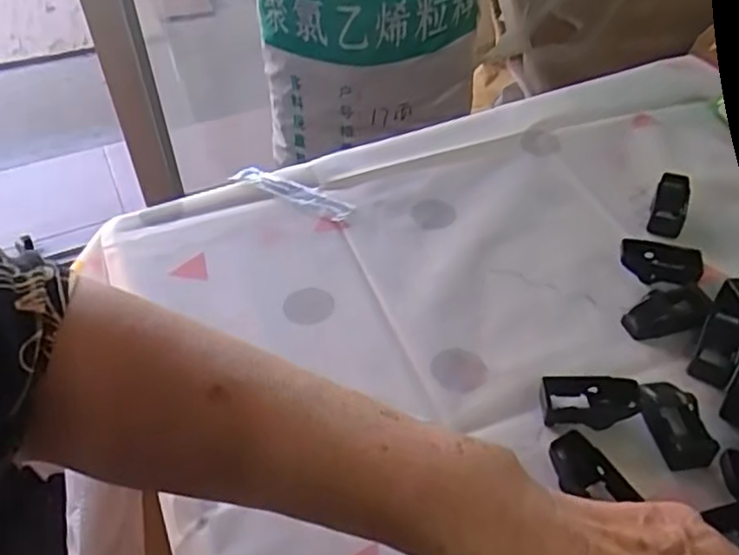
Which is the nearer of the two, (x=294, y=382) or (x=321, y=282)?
(x=294, y=382)

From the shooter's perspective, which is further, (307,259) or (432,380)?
(307,259)

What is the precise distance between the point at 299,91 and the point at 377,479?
2.808ft

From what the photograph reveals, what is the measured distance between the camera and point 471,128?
0.56 metres

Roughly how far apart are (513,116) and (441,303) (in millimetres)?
221

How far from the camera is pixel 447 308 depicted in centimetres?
42.0

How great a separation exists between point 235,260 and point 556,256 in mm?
216

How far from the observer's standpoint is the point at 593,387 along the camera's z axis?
0.37 metres

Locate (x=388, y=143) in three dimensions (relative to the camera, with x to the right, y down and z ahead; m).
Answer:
(0.015, -0.109, 0.549)

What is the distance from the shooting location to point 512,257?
1.479ft

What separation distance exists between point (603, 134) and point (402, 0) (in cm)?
46.1

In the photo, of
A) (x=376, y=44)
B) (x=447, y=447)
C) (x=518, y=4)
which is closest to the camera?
(x=447, y=447)

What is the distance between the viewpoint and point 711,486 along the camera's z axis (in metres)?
0.34

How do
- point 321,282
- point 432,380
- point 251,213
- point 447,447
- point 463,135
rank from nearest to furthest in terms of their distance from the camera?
point 447,447
point 432,380
point 321,282
point 251,213
point 463,135

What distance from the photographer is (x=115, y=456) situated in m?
0.28

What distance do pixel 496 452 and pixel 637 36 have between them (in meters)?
0.91

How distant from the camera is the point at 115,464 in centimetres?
28.1

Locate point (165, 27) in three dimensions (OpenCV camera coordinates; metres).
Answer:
(-0.605, -0.742, 1.993)

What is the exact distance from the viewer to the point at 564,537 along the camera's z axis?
9.54 inches

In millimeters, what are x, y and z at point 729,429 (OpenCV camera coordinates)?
(191, 81, 356)

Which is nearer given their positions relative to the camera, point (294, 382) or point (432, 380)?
point (294, 382)

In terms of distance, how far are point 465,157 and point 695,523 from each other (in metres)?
0.34

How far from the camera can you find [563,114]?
0.56 m
